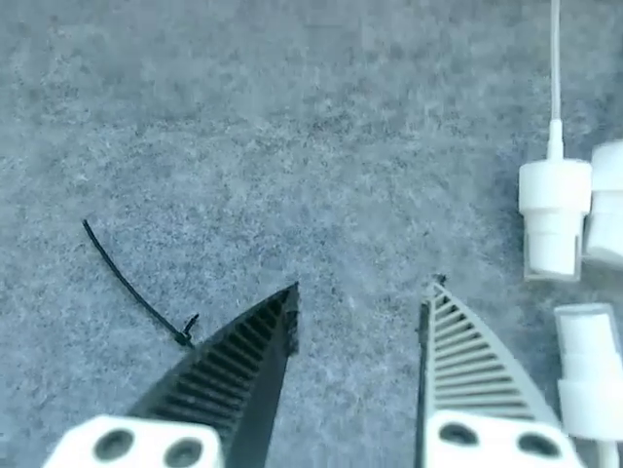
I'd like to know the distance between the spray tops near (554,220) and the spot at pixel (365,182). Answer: 6.9 centimeters
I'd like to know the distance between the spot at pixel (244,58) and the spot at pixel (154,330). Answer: 12.6 centimeters
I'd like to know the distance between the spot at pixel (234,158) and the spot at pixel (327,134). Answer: 4.2 centimeters
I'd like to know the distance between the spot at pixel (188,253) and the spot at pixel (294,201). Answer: 5.0 centimeters
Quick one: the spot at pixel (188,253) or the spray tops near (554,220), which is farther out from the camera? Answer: the spot at pixel (188,253)
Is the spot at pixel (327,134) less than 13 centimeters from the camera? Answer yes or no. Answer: no
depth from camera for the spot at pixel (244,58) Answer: 20.1 centimeters
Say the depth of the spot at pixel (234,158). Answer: 19.1 centimeters
